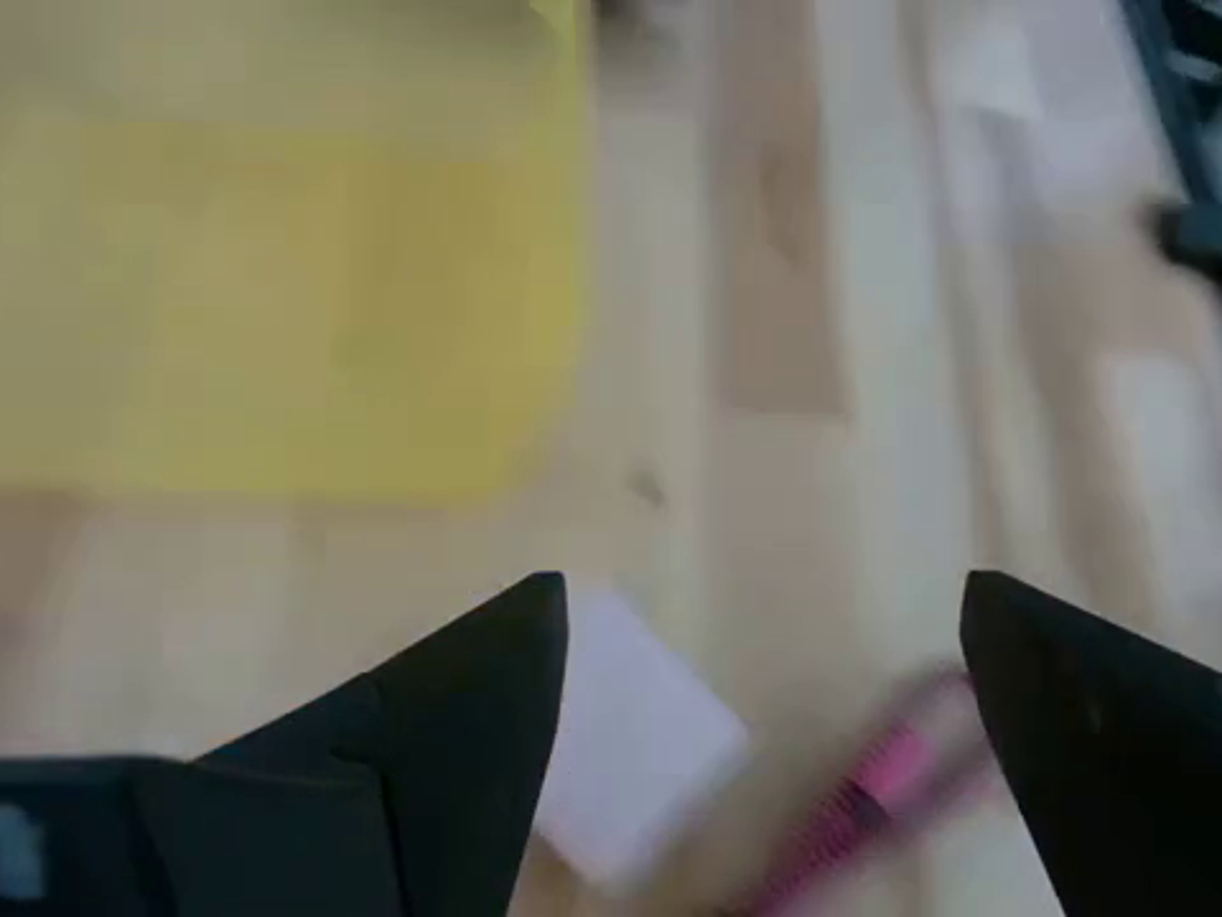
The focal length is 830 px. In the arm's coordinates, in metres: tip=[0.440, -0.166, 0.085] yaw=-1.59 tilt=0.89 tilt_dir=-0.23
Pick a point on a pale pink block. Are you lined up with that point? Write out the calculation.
Pale pink block: at (619, 760)
Where the gripper would land if lowered vertically: (662, 727)
Offset right in the picture ≈ -0.009 m
Offset up in the picture ≈ -0.006 m
Picture right, in the arm's axes = (cos(yaw), sin(yaw)) = (cos(-1.59), sin(-1.59)) = (-0.019, -1.000)
Picture up, in the arm's axes = (-sin(yaw), cos(yaw)) = (1.000, -0.019)
Move = offset right × picture right + offset up × picture up = -0.009 × (-0.019, -1.000) + (-0.006) × (1.000, -0.019) = (-0.006, 0.009) m
Goal = tip + move = (0.440, -0.166) + (-0.006, 0.009) = (0.434, -0.157) m
Distance to move = √((-0.006)² + 0.009²) = 0.011 m
Lined up (within 0.02 m)? 0.011 < 0.02, so yes
